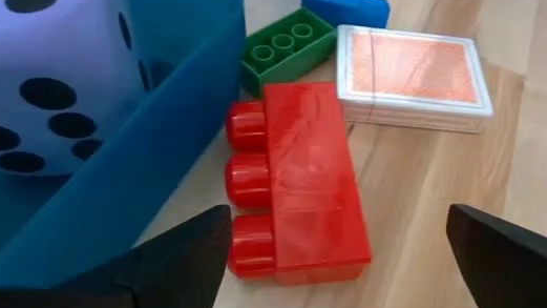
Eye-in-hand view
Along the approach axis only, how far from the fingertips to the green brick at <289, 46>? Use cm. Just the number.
12.1

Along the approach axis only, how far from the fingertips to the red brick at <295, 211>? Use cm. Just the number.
2.9

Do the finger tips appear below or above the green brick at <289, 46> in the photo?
below

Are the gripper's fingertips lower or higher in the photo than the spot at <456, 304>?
higher

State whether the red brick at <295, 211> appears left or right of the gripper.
left

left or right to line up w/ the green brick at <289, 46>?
left

